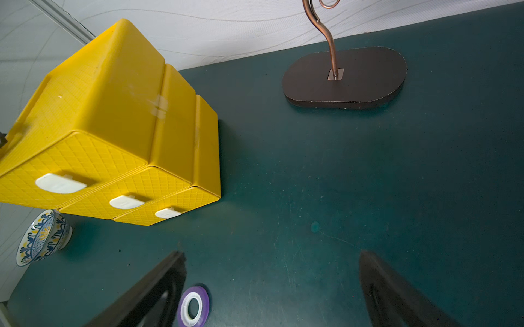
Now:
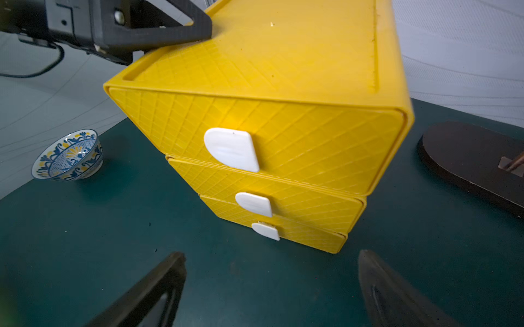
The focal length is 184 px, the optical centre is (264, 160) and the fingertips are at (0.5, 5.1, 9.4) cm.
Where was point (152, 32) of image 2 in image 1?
out of view
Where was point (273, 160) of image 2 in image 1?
[92, 175]
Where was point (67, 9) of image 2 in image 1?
out of view
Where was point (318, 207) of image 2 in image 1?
[152, 182]
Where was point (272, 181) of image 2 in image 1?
[113, 184]
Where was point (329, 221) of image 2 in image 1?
[171, 184]
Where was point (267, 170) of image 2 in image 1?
[101, 181]
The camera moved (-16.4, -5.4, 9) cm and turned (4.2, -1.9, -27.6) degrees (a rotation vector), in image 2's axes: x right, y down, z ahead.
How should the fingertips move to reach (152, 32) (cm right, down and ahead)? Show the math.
Same point in image 1: out of view, so can't triangulate
Estimated depth ≈ 13.9 cm
Right of the camera ≈ -8.5 cm
Down from the camera ≈ -9.1 cm
Offset = (right, down, depth) − fingertips = (-8.5, -9.1, 13.9) − (0.5, 5.1, 9.4) = (-9.0, -14.2, 4.5) cm
Between the fingers? no
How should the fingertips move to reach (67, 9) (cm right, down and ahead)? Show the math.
Same point in image 1: out of view, so can't triangulate
Estimated depth ≈ 13.8 cm
Right of the camera ≈ -14.9 cm
Down from the camera ≈ -10.6 cm
Offset = (right, down, depth) − fingertips = (-14.9, -10.6, 13.8) − (0.5, 5.1, 9.4) = (-15.4, -15.7, 4.4) cm
Between the fingers? no
